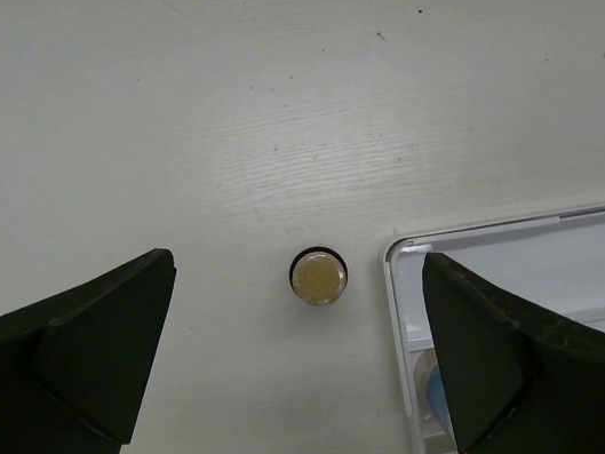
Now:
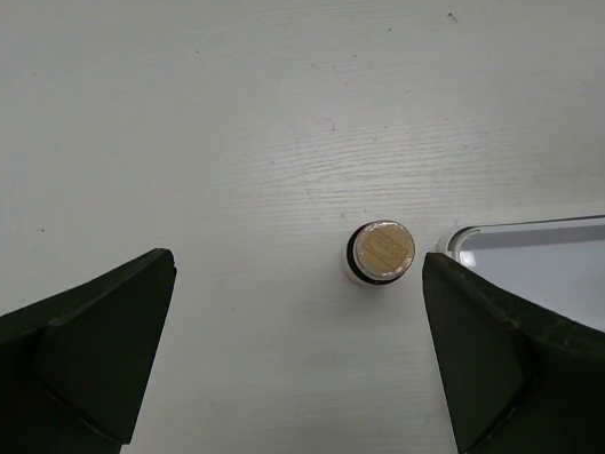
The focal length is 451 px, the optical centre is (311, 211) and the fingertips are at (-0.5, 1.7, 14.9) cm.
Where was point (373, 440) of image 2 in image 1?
[331, 437]
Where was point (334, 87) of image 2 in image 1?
[273, 108]
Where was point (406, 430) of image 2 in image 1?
[360, 425]
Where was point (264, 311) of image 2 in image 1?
[221, 327]
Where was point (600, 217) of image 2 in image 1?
[521, 222]
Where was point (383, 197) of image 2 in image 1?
[326, 211]
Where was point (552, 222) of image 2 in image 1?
[479, 228]
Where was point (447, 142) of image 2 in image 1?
[382, 156]
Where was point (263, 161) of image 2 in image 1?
[210, 184]
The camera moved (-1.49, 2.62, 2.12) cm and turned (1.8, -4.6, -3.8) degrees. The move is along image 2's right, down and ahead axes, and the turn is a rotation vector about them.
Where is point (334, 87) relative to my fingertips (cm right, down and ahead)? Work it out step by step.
In image 1: (273, 108)
Lens distortion: small
Without the rotation = (273, 108) rotated by (-1.8, 4.6, 3.8) degrees = (316, 122)
Parallax in y = 122 - 87 = 35 px
Pixels from centre = 122 - 211 = -89 px
Depth = (focal length · move down - pixels from centre · move ahead) / parallax = (451 · 2.62 - (-89) · 2.12) / 35 = (1181.62 - (-188.68)) / 35 = 1370.3 / 35 = 39.2 cm
Right of the camera = (x - centre x) · depth / focal length = (334 - 311) · 39.2 / 451 = 2.0 cm
Down from the camera = (y - centre y) · depth / focal length = (87 - 211) · 39.2 / 451 = -10.8 cm
Offset = (right, down, depth) - fingertips = (2.0, -10.8, 39.2) - (-0.5, 1.7, 14.9) = (2.5, -12.5, 24.3) cm
Between the fingers? no
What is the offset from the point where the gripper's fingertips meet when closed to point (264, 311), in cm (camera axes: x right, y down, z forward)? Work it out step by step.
In image 1: (221, 327)
Lens distortion: small
Without the rotation = (221, 327) rotated by (-1.8, 4.6, 3.8) degrees = (250, 336)
Parallax in y = 336 - 311 = 25 px
Pixels from centre = 336 - 211 = 125 px
Depth = (focal length · move down - pixels from centre · move ahead) / parallax = (451 · 2.62 - 125 · 2.12) / 25 = (1181.62 - 265) / 25 = 916.62 / 25 = 36.7 cm
Right of the camera = (x - centre x) · depth / focal length = (264 - 311) · 36.7 / 451 = -3.8 cm
Down from the camera = (y - centre y) · depth / focal length = (311 - 211) · 36.7 / 451 = 8.1 cm
Offset = (right, down, depth) - fingertips = (-3.8, 8.1, 36.7) - (-0.5, 1.7, 14.9) = (-3.3, 6.4, 21.8) cm
Between the fingers? no
